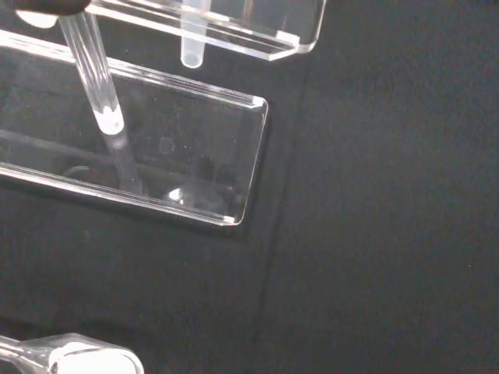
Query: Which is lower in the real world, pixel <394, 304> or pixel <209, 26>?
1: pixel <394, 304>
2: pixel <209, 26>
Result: 1
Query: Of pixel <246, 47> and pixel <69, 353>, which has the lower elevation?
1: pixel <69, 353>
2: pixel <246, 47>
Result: 1
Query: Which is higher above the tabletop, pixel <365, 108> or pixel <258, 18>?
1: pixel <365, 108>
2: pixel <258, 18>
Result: 2
